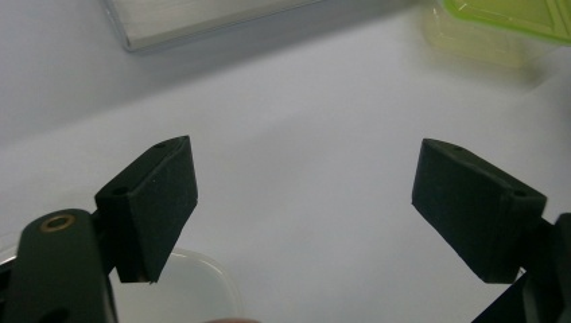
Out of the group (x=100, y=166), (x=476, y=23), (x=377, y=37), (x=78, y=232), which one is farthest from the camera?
(x=377, y=37)

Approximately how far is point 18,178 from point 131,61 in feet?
0.380

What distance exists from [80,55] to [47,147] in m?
0.081

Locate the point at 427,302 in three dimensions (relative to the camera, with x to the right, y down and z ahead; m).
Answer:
(0.103, 0.102, 0.211)

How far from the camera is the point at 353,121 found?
261 millimetres

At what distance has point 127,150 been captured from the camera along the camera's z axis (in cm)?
21.0

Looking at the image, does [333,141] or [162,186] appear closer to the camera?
[162,186]

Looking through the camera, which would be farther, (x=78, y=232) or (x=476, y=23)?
(x=476, y=23)

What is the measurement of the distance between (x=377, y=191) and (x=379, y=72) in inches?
4.97

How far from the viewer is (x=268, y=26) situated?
0.283 meters

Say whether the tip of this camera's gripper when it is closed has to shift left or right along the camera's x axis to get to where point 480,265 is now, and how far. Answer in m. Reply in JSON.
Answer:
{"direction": "right", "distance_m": 0.049}

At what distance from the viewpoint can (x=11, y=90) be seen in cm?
20.9

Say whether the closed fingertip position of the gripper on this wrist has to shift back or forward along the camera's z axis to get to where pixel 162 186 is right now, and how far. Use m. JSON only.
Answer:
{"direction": "back", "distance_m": 0.025}

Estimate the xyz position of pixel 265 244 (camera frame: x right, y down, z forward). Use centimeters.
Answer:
(-1.4, 5.8, 20.5)

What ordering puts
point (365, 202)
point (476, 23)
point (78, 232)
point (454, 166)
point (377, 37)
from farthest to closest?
1. point (377, 37)
2. point (476, 23)
3. point (365, 202)
4. point (454, 166)
5. point (78, 232)

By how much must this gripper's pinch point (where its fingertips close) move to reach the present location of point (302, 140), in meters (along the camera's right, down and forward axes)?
(0.009, -0.013, 0.135)

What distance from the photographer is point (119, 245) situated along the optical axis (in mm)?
73

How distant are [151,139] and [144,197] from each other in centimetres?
15.9

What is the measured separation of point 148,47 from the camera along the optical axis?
245 millimetres

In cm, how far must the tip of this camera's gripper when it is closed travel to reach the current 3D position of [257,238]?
11.6

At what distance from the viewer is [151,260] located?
0.255 feet

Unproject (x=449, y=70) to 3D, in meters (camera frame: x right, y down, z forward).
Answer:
(0.175, -0.098, 0.312)

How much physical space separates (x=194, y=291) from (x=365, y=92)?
22.0 centimetres

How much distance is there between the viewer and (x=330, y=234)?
0.216m

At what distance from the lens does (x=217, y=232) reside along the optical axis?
0.661 feet

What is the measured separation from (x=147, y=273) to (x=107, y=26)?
0.251 metres
